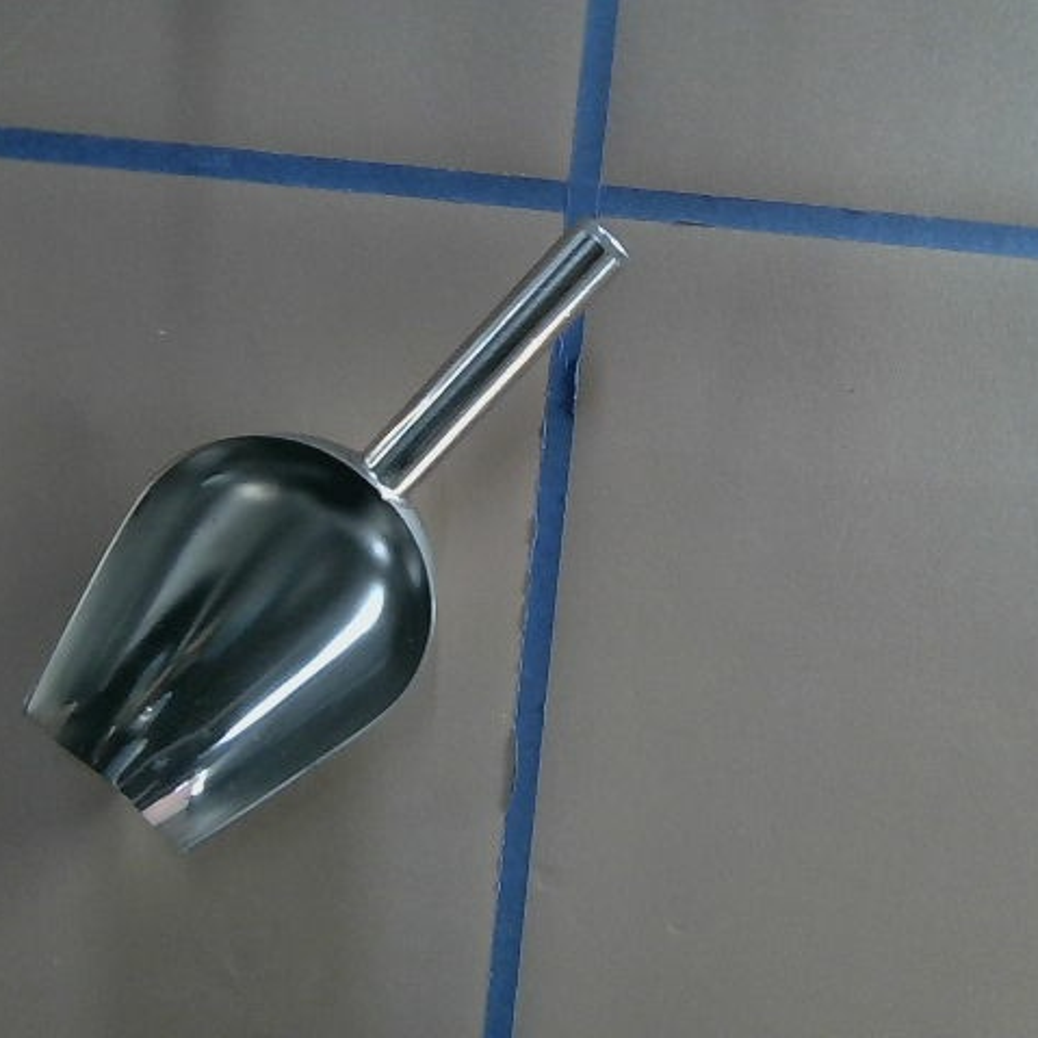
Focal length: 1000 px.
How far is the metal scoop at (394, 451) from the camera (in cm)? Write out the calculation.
Actual size ≈ 23.3 cm
Opposite edges: (111, 780), (590, 224)
Size in pixels = √((590 − 111)² + (780 − 224)²) = 734 px
Distance from the camera = focal length × actual size ÷ size in pixels = 1000 × 23.3 ÷ 734 = 31.7 cm
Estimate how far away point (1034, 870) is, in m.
0.348
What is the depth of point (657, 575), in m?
0.339
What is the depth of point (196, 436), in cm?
33.4
